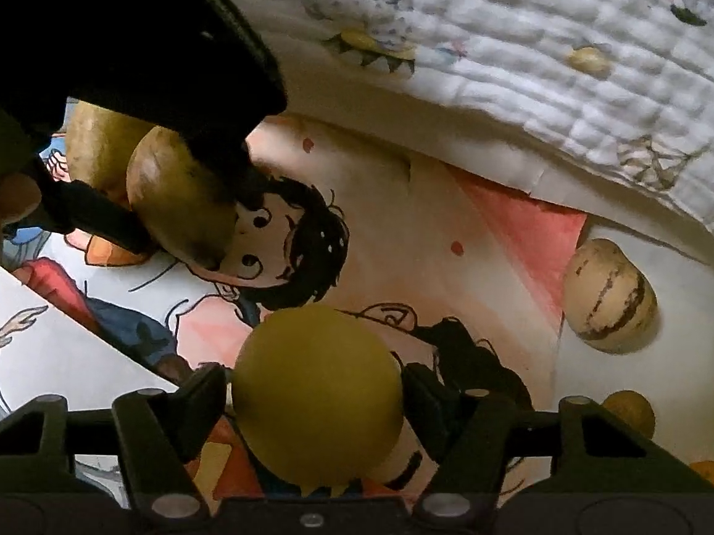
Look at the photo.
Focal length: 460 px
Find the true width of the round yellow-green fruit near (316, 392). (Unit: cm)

5cm

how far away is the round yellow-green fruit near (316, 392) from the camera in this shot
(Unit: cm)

11cm

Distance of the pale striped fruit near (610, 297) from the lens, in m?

0.16m

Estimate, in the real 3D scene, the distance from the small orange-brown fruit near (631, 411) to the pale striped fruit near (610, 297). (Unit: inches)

2in

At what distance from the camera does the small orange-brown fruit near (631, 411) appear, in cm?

15cm

